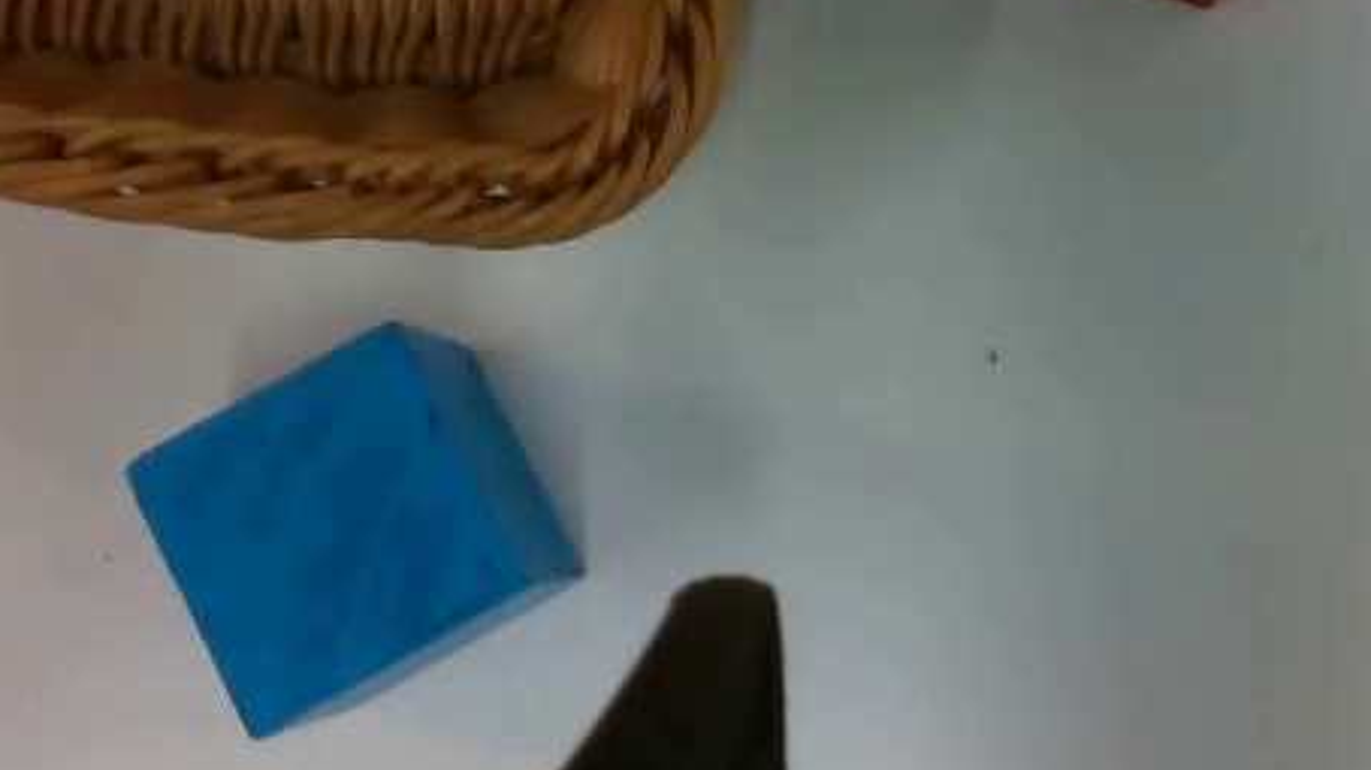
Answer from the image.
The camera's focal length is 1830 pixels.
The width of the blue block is 6.2 centimeters.
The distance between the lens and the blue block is 29.3 centimeters.
